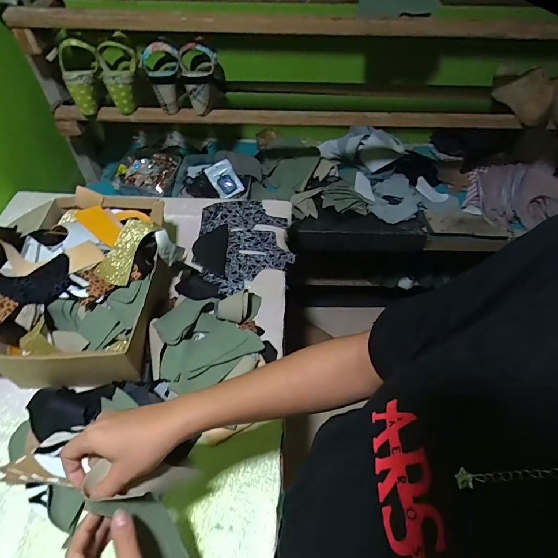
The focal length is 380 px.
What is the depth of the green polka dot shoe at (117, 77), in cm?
81.6
